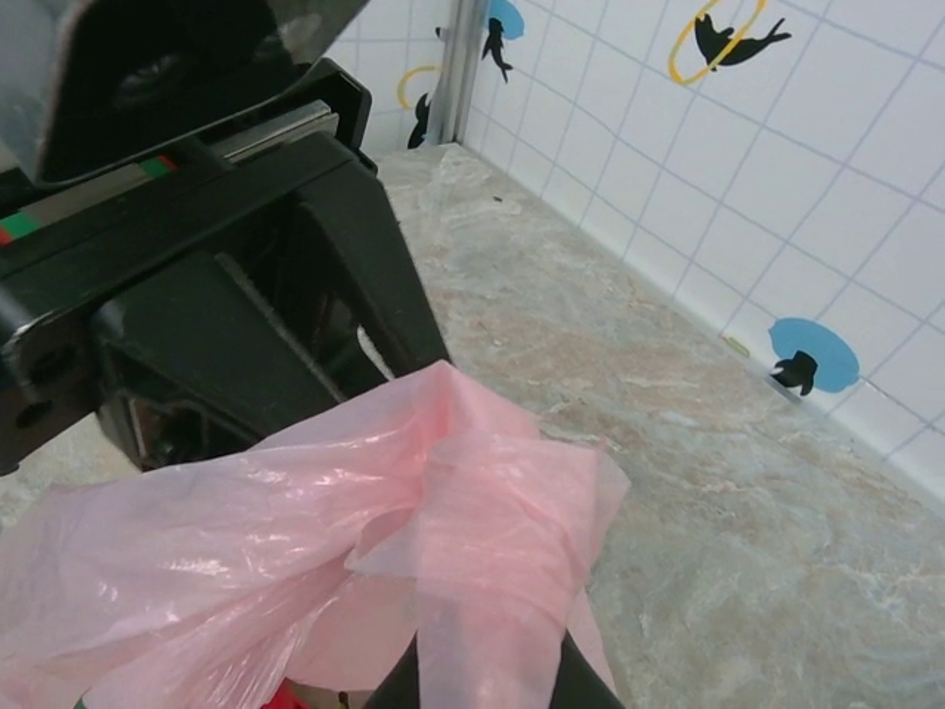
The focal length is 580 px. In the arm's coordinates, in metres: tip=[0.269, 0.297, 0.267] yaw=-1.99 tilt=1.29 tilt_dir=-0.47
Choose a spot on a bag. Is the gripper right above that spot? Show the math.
Bag: at (411, 510)
Where the gripper would land: (490, 566)
Error right in the picture ≈ -0.014 m
Error up in the picture ≈ 0.007 m
Picture right, in the arm's axes = (cos(yaw), sin(yaw)) = (cos(-1.99), sin(-1.99)) = (-0.407, -0.913)
Picture up, in the arm's axes = (-sin(yaw), cos(yaw)) = (0.913, -0.407)
Move = error right · picture right + error up · picture up = -0.014 · (-0.407, -0.913) + 0.007 · (0.913, -0.407) = (0.012, 0.010) m
New position = tip + move = (0.269, 0.297) + (0.012, 0.010) = (0.281, 0.307) m
Length of the move = √(0.012² + 0.010²) = 0.016 m
Lined up (within 0.02 m)? 0.016 < 0.02, so yes
